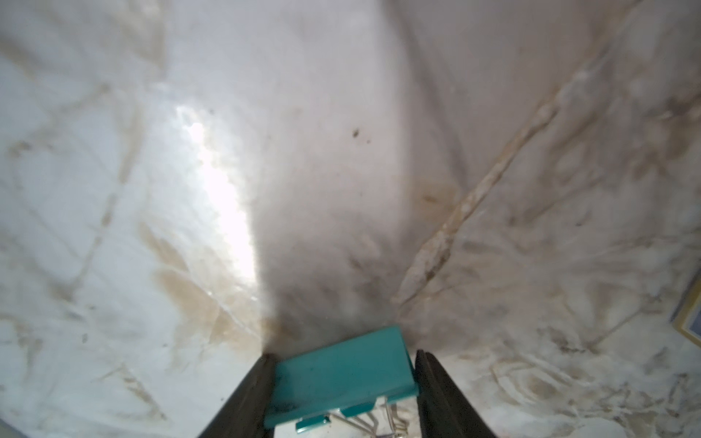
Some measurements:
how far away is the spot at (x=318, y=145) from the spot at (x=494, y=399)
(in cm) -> about 13.8cm
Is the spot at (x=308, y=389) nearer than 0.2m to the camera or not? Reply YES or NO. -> YES
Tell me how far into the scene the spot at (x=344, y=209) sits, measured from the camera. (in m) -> about 0.068m
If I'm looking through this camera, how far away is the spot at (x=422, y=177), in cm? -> about 6.6cm
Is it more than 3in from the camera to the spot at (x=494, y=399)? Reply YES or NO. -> YES
